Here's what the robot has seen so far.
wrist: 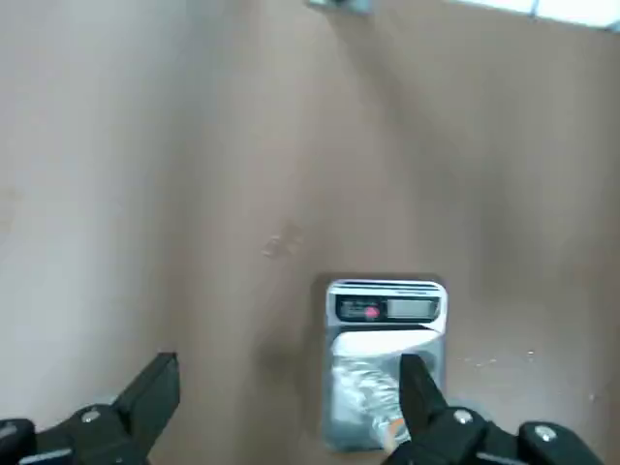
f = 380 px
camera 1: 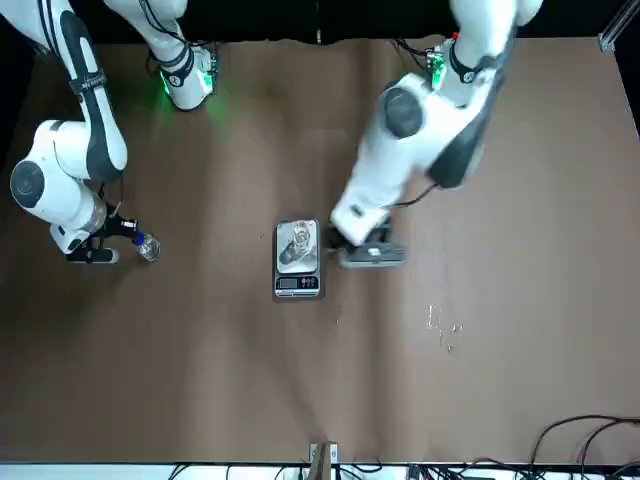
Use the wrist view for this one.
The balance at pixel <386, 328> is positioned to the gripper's right.
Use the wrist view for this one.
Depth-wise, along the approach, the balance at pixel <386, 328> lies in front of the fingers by 29.5 cm.
